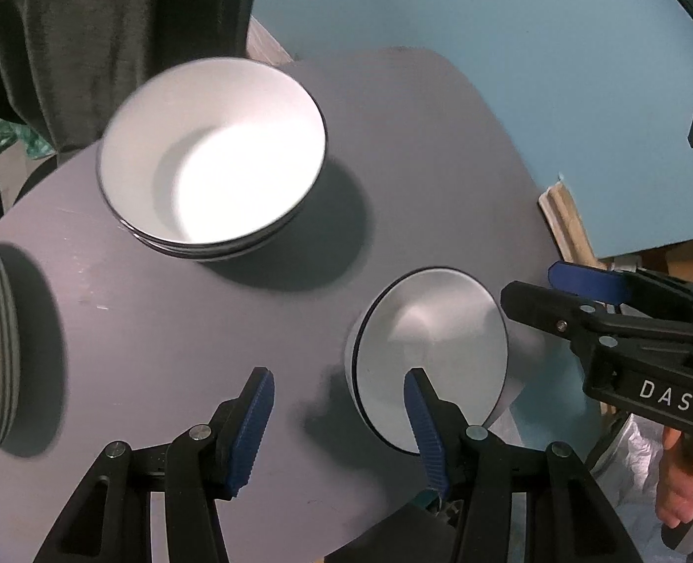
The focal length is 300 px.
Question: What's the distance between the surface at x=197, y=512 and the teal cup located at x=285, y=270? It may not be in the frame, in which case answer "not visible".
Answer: not visible

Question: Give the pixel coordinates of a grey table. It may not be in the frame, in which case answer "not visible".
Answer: x=166, y=318

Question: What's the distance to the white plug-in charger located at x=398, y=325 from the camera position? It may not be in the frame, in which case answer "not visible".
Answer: not visible

